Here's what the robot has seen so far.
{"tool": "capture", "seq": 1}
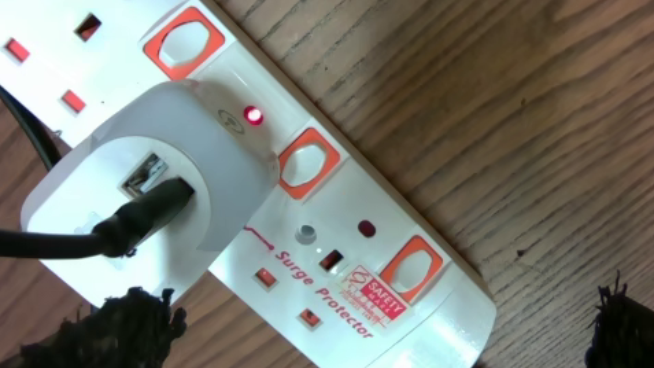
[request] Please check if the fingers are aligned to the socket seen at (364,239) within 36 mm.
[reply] yes
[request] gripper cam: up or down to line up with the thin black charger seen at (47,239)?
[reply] up
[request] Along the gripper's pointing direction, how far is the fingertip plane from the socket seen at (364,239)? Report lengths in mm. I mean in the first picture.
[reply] approximately 59 mm
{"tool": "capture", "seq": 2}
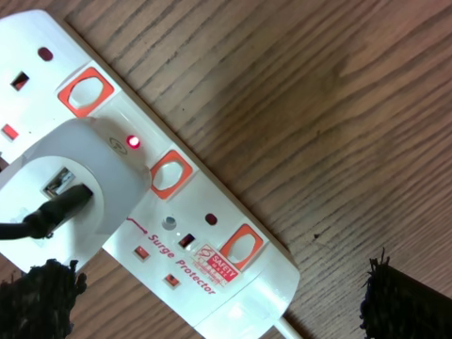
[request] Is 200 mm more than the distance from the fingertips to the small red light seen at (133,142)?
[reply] yes
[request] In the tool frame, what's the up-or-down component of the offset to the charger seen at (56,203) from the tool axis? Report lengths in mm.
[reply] up 19 mm
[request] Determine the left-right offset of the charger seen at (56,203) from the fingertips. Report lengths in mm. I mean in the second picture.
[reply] left 54 mm
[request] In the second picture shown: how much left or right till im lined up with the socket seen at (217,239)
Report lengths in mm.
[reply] left 3 mm
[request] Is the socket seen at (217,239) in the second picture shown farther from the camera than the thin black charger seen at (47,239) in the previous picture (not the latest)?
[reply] yes
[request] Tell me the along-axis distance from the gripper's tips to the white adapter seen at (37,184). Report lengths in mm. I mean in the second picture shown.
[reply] approximately 31 mm
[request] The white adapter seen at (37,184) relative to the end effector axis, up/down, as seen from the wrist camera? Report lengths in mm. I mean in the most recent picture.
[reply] up 17 mm
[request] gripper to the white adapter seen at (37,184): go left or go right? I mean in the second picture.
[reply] left
